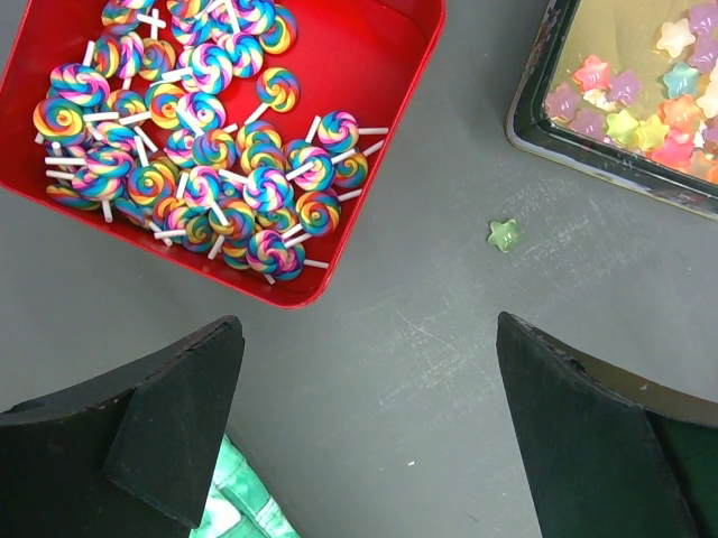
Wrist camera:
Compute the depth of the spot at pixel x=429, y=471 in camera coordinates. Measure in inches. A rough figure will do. 12
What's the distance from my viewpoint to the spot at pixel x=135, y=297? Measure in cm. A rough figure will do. 28
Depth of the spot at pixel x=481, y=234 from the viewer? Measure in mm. 286
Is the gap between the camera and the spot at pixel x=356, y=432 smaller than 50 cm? Yes.
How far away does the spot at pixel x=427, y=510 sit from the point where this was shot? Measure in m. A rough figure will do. 0.31
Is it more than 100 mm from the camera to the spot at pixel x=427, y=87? Yes.
